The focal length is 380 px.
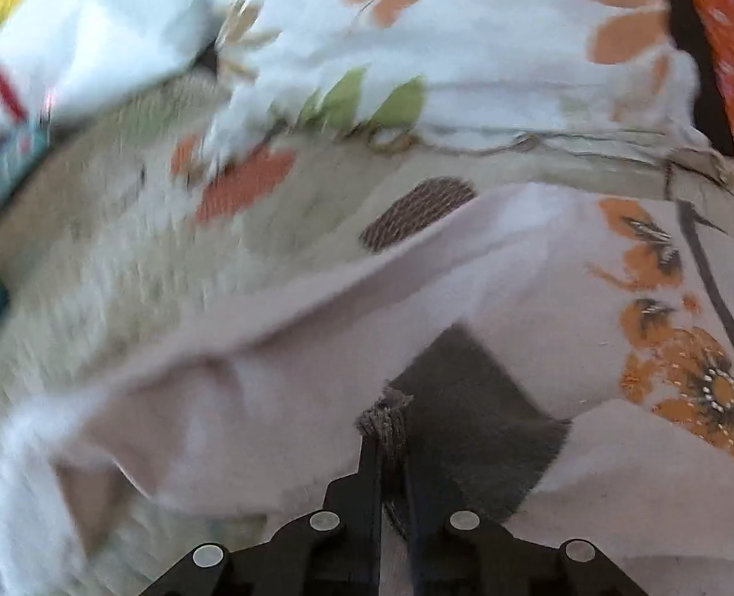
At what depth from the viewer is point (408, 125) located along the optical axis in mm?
249

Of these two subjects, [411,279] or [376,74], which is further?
[376,74]

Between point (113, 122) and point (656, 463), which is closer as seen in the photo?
point (656, 463)

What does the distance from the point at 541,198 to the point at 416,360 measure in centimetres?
12.3

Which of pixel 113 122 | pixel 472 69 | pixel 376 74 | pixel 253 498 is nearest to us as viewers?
pixel 253 498

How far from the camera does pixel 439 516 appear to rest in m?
0.07

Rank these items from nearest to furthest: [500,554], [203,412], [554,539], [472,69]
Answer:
[500,554], [554,539], [203,412], [472,69]

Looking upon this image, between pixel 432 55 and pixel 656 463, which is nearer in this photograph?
pixel 656 463

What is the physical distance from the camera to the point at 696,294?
0.13m

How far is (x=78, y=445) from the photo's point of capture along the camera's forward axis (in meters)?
0.13

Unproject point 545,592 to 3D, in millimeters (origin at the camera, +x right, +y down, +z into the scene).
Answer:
(37, 60, 53)

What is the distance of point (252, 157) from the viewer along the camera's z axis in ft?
0.96

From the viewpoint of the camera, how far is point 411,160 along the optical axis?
9.50 inches

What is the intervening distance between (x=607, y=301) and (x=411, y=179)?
139 millimetres

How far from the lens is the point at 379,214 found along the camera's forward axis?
0.22 metres

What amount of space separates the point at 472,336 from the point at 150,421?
0.16m

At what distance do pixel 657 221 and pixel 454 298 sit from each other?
0.434 ft

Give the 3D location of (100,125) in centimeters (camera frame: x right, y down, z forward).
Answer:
(-40.0, -27.5, 41.7)

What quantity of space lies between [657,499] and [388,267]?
159mm

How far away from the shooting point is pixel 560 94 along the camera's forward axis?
200 millimetres

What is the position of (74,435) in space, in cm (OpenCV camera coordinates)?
(-14.5, 6.1, 13.4)

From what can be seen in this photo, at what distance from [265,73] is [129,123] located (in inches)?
12.17

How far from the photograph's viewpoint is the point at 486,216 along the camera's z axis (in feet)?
0.65
